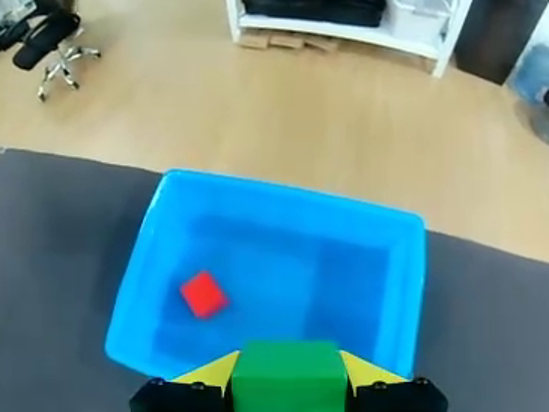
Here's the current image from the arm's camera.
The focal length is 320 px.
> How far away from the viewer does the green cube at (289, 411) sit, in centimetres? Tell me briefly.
Looking through the camera, the green cube at (289, 411) is about 8.2 cm away.
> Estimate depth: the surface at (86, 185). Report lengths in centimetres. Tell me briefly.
The distance between the lens and the surface at (86, 185) is 36.6 cm.
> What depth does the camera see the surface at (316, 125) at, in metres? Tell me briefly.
From the lens, the surface at (316, 125) is about 1.312 m away.
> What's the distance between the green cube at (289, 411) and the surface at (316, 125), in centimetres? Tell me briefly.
Between the green cube at (289, 411) and the surface at (316, 125), the distance is 130.6 cm.
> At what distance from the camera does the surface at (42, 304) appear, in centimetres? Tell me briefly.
The z-distance from the camera to the surface at (42, 304) is 29.4 cm.
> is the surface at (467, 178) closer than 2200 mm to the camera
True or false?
true
